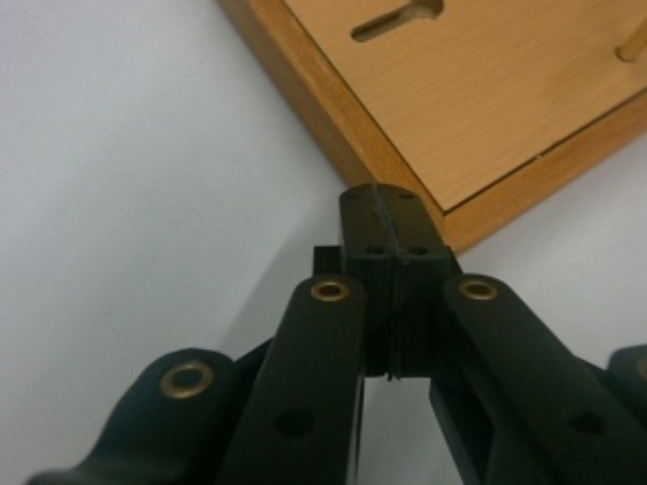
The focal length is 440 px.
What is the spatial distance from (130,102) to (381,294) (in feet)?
0.323

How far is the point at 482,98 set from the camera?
131mm

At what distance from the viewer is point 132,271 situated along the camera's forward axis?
0.115 meters

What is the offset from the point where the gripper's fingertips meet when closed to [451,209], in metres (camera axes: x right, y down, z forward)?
(0.022, -0.004, 0.004)

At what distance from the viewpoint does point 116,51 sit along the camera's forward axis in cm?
13.7

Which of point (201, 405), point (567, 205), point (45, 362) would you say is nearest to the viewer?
point (201, 405)

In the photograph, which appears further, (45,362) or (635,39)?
(635,39)

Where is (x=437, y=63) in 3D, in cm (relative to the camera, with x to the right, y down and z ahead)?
(3.6, -5.6, 13.4)

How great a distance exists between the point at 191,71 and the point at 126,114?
23 millimetres

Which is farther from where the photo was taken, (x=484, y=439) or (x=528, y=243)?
(x=528, y=243)

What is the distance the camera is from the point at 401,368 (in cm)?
8.2

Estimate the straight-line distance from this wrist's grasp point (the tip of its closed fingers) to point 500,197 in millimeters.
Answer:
36

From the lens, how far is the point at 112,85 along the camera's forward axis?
5.21 inches

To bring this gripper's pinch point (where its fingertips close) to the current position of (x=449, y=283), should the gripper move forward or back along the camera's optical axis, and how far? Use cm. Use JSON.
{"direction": "back", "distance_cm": 3.4}

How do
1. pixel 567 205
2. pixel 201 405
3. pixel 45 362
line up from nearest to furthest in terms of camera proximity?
1. pixel 201 405
2. pixel 45 362
3. pixel 567 205

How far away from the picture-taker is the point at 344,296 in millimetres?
71

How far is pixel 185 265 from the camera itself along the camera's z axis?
11.6 centimetres

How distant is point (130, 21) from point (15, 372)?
10.7 centimetres

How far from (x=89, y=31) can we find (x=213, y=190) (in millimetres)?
67

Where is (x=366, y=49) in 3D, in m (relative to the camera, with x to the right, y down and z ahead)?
(0.013, -0.059, 0.133)

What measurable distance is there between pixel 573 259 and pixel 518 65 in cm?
6.4

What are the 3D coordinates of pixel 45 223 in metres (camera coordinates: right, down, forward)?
(-0.072, -0.005, 0.117)

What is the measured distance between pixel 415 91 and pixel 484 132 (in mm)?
24

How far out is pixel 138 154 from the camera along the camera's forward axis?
0.125 m

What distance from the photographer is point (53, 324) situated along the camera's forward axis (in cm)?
10.9

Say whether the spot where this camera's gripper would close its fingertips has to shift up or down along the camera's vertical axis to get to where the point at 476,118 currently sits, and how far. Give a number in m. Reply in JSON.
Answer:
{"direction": "up", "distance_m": 0.032}
